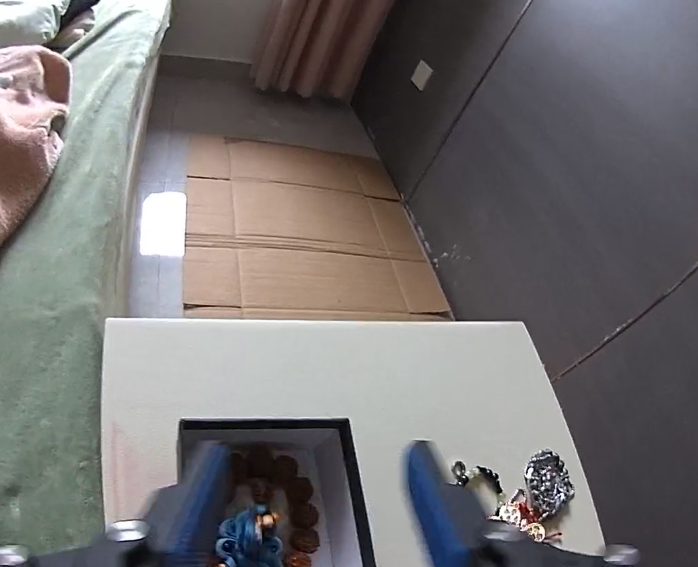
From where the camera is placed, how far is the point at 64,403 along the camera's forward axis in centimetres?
23.4

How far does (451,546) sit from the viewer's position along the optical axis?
70 mm

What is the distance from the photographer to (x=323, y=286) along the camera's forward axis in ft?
3.309

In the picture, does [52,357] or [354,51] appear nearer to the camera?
[52,357]

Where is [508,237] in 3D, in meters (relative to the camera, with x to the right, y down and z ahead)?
(0.382, -0.119, 0.955)

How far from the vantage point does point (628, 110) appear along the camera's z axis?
643 mm

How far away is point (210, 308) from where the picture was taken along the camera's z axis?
852mm

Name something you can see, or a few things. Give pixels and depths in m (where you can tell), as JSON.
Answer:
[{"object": "brown bead bracelet", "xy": [300, 492]}, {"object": "dark wall panel", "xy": [617, 141], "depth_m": 0.675}, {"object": "black jewelry box", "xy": [358, 523], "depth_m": 0.214}, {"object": "blue braided bracelet", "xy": [246, 543]}]

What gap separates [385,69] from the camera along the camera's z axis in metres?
1.492

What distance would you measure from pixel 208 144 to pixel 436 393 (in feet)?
3.728

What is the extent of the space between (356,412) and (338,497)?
9.2 cm

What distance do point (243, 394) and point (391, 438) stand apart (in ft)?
0.405

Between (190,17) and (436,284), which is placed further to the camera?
(190,17)

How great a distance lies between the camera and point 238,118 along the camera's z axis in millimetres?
1385

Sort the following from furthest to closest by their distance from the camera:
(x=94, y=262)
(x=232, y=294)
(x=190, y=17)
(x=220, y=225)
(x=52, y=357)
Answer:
(x=190, y=17) → (x=220, y=225) → (x=232, y=294) → (x=94, y=262) → (x=52, y=357)

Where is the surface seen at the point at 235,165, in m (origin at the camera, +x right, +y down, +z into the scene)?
(-0.331, -0.362, 1.199)

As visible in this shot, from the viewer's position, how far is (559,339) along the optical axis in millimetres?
799

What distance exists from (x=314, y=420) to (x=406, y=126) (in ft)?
4.284
